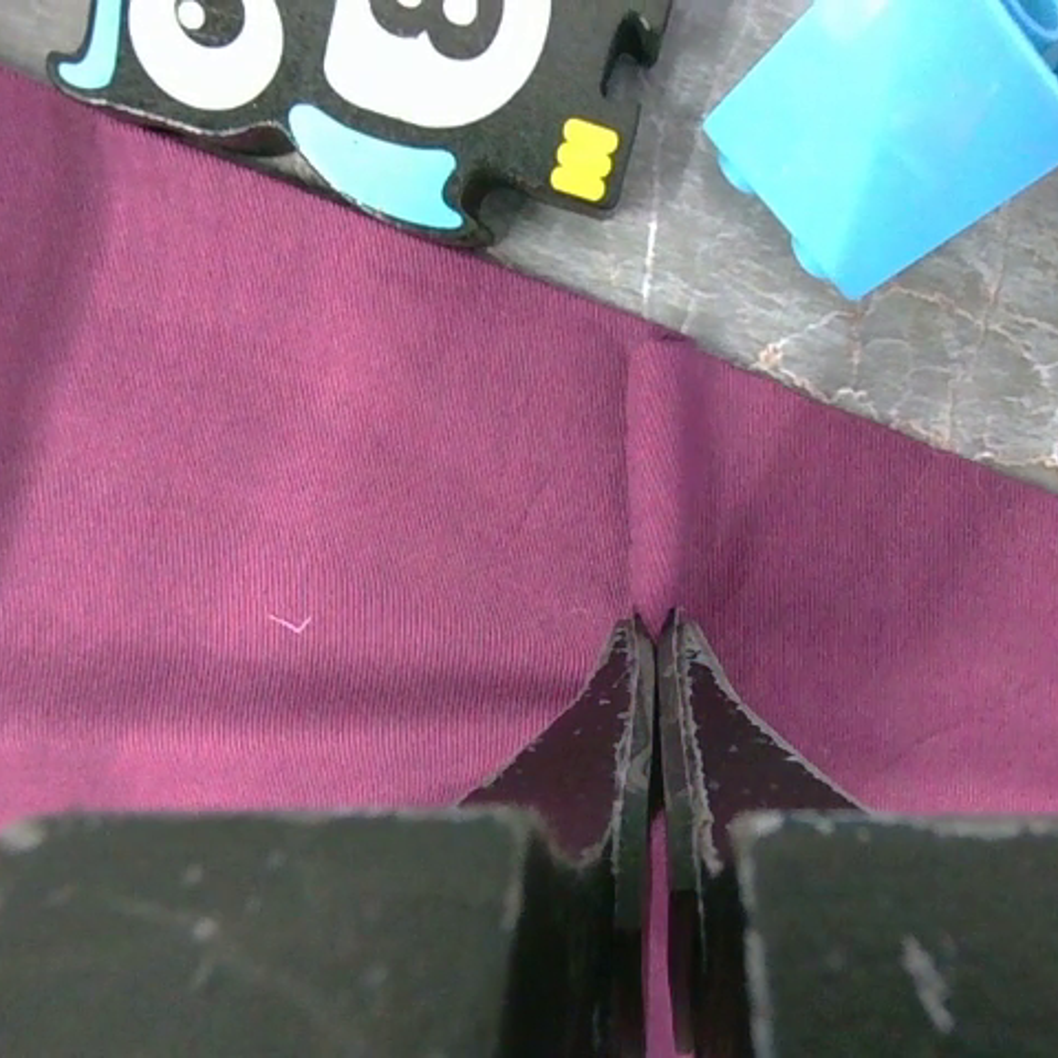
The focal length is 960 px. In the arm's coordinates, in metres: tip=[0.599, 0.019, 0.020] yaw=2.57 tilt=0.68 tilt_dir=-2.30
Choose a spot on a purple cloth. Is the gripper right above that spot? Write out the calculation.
Purple cloth: at (245, 486)
Spot straight below the gripper: (661, 638)
Error right in the picture ≈ -0.061 m
Error up in the picture ≈ 0.025 m
Picture right, in the arm's axes = (cos(yaw), sin(yaw)) = (cos(2.57), sin(2.57)) = (-0.841, 0.541)
Picture up, in the arm's axes = (-sin(yaw), cos(yaw)) = (-0.541, -0.841)
Move = error right × picture right + error up × picture up = -0.061 × (-0.841, 0.541) + 0.025 × (-0.541, -0.841) = (0.038, -0.054) m
New position = tip + move = (0.599, 0.019) + (0.038, -0.054) = (0.637, -0.035) m
Distance to move = √(0.038² + (-0.054)²) = 0.066 m
Lined up (within 0.02 m)? 0.066 ≥ 0.02, so no
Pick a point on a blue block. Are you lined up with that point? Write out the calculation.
Blue block: at (913, 104)
Spot straight below the gripper: (661, 638)
Error right in the picture ≈ 0.026 m
Error up in the picture ≈ 0.073 m
Picture right, in the arm's axes = (cos(yaw), sin(yaw)) = (cos(2.57), sin(2.57)) = (-0.841, 0.541)
Picture up, in the arm's axes = (-sin(yaw), cos(yaw)) = (-0.541, -0.841)
Move = error right × picture right + error up × picture up = 0.026 × (-0.841, 0.541) + 0.073 × (-0.541, -0.841) = (-0.061, -0.047) m
New position = tip + move = (0.599, 0.019) + (-0.061, -0.047) = (0.538, -0.028) m
Distance to move = √((-0.061)² + (-0.047)²) = 0.077 m
Lined up (within 0.02 m)? 0.077 ≥ 0.02, so no
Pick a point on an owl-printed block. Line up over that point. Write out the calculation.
Owl-printed block: at (439, 100)
Spot straight below the gripper: (661, 638)
Error right in the picture ≈ -0.029 m
Error up in the picture ≈ 0.075 m
Picture right, in the arm's axes = (cos(yaw), sin(yaw)) = (cos(2.57), sin(2.57)) = (-0.841, 0.541)
Picture up, in the arm's axes = (-sin(yaw), cos(yaw)) = (-0.541, -0.841)
Move = error right × picture right + error up × picture up = -0.029 × (-0.841, 0.541) + 0.075 × (-0.541, -0.841) = (-0.016, -0.079) m
New position = tip + move = (0.599, 0.019) + (-0.016, -0.079) = (0.583, -0.060) m
Distance to move = √((-0.016)² + (-0.079)²) = 0.081 m
Lined up before moving (within 0.02 m)? 0.081 ≥ 0.02, so no
